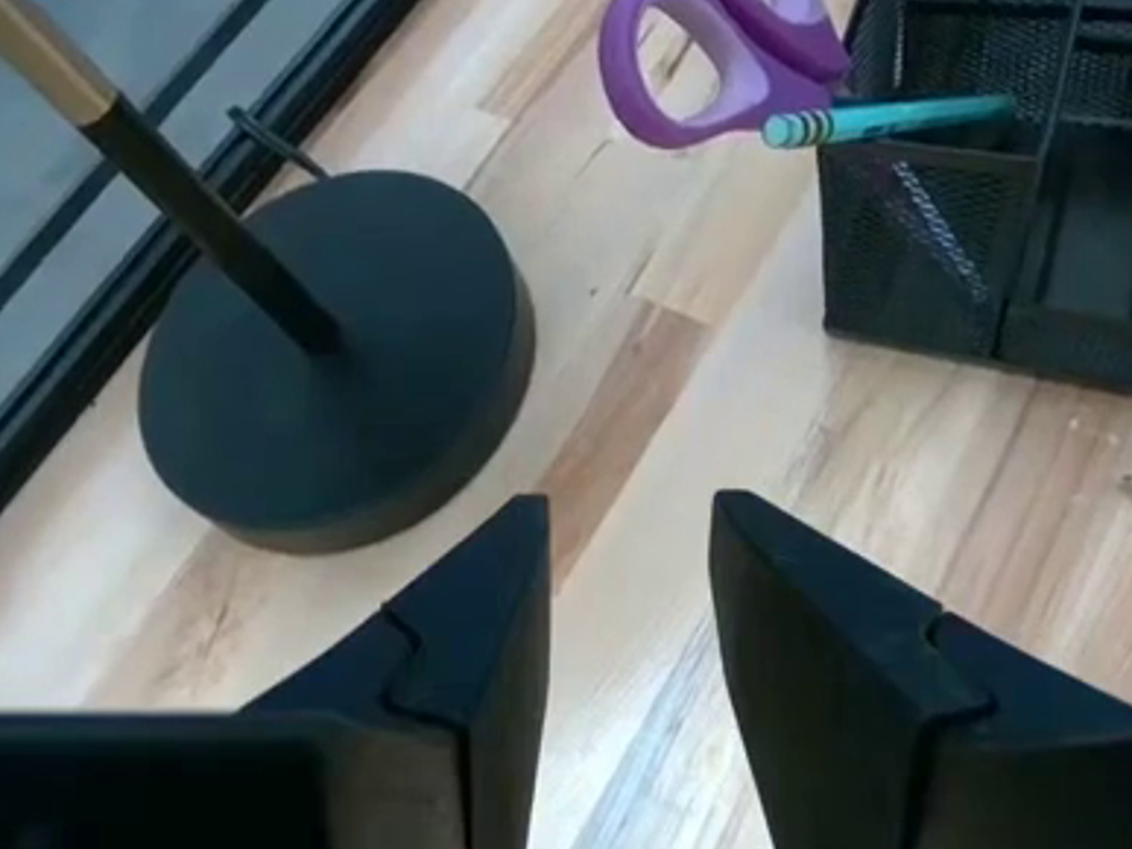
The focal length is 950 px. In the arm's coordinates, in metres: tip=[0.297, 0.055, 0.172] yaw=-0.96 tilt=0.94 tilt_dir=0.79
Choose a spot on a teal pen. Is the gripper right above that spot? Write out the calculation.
Teal pen: pixel (893, 118)
Where the gripper would land: (750, 794)
Offset right in the picture ~ 0.057 m
Offset up in the picture ~ 0.134 m
Picture right, in the arm's axes = (cos(yaw), sin(yaw)) = (cos(-0.96), sin(-0.96)) = (0.574, -0.819)
Picture up, in the arm's axes = (-sin(yaw), cos(yaw)) = (0.819, 0.574)
Move = offset right * picture right + offset up * picture up = 0.057 * (0.574, -0.819) + 0.134 * (0.819, 0.574) = (0.142, 0.030) m
New position = tip + move = (0.297, 0.055) + (0.142, 0.030) = (0.439, 0.085) m
Distance to move = sqrt(0.142**2 + 0.030**2) = 0.145 m
Lined up (within 0.02 m)? 0.145 >= 0.02, so no
